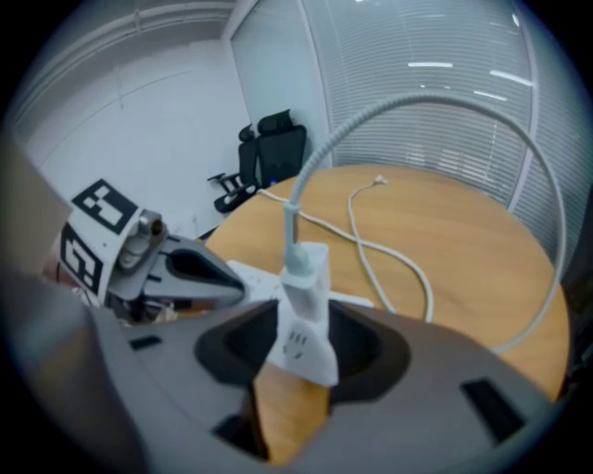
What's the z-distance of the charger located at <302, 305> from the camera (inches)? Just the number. 4.5
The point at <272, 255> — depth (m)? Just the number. 0.245
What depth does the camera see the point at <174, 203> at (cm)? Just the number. 131.9
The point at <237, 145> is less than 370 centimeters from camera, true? Yes.
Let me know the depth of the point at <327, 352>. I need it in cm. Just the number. 10.0
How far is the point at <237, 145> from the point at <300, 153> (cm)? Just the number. 109.5
